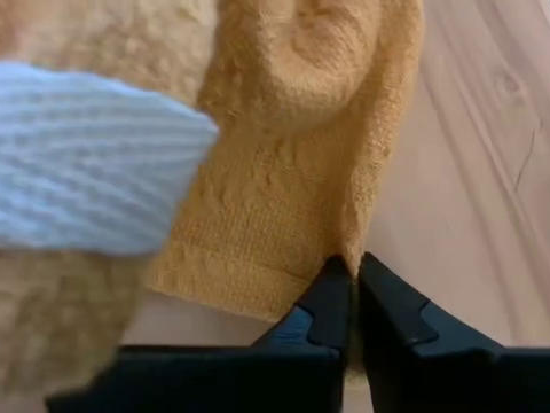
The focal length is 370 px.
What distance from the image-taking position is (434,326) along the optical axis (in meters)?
0.06

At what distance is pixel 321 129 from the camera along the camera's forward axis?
106mm

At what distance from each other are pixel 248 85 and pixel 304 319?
65mm

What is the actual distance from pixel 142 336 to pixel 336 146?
72 millimetres

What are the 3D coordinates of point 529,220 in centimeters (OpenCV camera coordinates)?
(8.0, 0.5, 10.9)

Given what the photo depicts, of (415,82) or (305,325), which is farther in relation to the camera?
(415,82)

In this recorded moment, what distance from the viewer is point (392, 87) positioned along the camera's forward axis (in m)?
0.11

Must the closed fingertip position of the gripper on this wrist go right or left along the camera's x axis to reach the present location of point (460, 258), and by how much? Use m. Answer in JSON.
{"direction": "right", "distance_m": 0.034}

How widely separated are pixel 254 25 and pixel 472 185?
7.9 centimetres

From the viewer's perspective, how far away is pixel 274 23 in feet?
0.33

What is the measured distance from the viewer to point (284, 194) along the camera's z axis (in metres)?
0.10

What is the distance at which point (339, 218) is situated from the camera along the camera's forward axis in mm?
101

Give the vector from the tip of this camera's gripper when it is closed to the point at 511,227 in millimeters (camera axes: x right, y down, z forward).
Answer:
(53, -14, 0)

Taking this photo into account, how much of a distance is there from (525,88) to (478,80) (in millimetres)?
17

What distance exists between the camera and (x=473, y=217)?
10.8 cm

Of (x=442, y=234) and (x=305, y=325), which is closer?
(x=305, y=325)

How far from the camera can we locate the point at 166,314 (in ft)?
0.32

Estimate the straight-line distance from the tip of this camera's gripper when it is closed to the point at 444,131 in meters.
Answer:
0.05

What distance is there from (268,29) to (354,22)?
0.03 meters

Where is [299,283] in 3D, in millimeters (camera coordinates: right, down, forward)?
(7, 21, 101)

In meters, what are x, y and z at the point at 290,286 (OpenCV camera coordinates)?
(0.004, 0.022, 0.100)

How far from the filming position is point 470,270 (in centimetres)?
10.5

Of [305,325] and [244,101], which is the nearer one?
[305,325]

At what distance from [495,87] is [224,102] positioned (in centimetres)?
8.7
